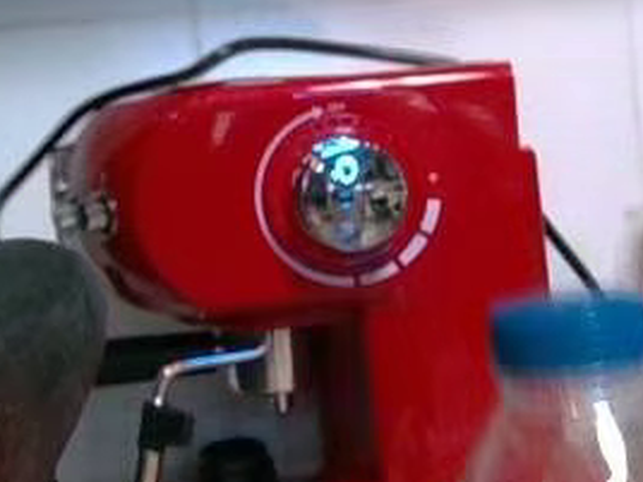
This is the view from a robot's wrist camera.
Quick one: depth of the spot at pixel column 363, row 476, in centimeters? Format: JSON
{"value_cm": 46.4}

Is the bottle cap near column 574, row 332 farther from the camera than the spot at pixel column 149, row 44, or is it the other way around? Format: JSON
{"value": "spot at pixel column 149, row 44"}

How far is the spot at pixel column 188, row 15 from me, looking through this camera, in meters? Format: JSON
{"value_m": 0.587}

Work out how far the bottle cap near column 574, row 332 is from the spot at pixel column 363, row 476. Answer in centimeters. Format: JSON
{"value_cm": 30.2}

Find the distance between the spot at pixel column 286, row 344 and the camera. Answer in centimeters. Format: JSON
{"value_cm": 47.7}

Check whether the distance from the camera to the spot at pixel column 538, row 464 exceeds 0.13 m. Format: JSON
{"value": true}

